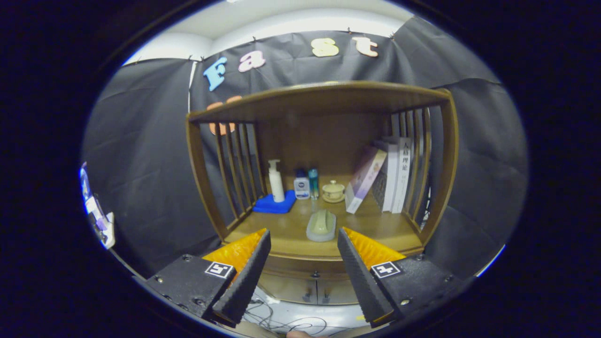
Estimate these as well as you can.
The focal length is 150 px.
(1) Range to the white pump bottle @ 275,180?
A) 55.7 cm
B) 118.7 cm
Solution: A
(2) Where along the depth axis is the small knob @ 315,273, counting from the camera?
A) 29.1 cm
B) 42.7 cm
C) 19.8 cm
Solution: A
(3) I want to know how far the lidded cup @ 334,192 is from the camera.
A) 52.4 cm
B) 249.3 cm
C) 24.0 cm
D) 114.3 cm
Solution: A
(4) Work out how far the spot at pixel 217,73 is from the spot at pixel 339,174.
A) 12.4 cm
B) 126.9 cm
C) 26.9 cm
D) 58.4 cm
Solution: B
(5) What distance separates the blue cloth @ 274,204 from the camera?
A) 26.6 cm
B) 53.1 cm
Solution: B
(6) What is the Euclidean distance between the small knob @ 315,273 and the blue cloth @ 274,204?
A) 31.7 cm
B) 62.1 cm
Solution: A
